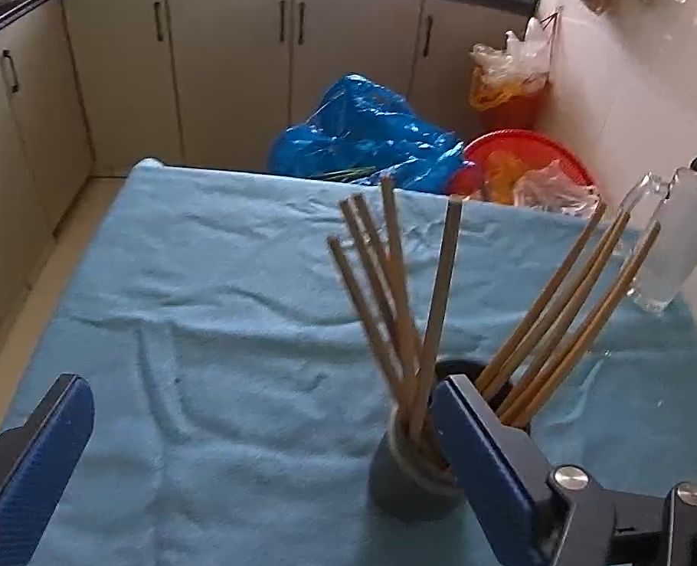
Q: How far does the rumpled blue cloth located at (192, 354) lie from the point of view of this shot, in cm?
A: 36.5 cm
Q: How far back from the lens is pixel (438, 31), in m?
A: 1.209 m
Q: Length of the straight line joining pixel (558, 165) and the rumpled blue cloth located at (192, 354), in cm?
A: 82.2 cm
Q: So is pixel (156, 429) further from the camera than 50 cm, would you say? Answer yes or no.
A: no
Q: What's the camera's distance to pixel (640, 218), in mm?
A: 529 mm
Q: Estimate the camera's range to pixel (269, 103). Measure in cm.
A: 138.5 cm
